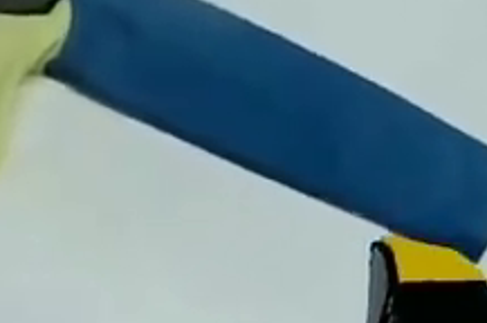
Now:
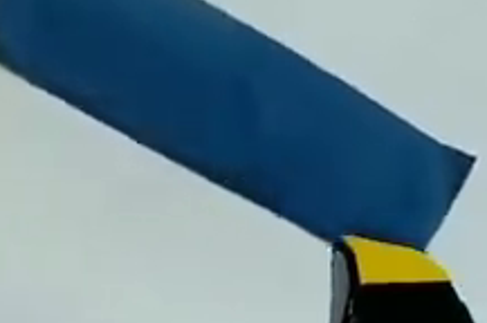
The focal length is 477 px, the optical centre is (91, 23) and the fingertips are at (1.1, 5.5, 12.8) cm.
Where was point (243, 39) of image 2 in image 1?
[310, 65]
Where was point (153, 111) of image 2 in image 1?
[242, 136]
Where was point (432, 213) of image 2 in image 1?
out of view
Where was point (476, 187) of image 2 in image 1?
out of view
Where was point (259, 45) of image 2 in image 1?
[325, 70]
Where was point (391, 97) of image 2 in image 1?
[443, 108]
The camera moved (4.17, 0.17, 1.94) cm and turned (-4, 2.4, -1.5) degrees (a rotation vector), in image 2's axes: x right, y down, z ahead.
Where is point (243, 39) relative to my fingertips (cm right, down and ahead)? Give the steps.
In image 1: (310, 65)
Lens distortion: too large to triangulate
Estimated depth ≈ 28.5 cm
Right of the camera ≈ 9.4 cm
Down from the camera ≈ 1.0 cm
From the fingertips = (right, down, depth) − fingertips = (9.4, 1.0, 28.5) − (1.1, 5.5, 12.8) = (8.3, -4.5, 15.7) cm
Would closing now pinch that exact spot? no
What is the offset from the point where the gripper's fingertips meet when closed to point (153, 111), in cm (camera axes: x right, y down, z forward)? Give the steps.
In image 1: (242, 136)
Lens distortion: too large to triangulate
Estimated depth ≈ 24.4 cm
Right of the camera = (x − centre x) × depth ÷ focal length = (153 − 91) × 24.4 ÷ 477 = 3.2 cm
Down from the camera = (y − centre y) × depth ÷ focal length = (111 − 23) × 24.4 ÷ 477 = 4.5 cm
From the fingertips = (right, down, depth) − fingertips = (3.2, 4.5, 24.4) − (1.1, 5.5, 12.8) = (2.1, -1.0, 11.6) cm
Would closing now pinch that exact spot? no
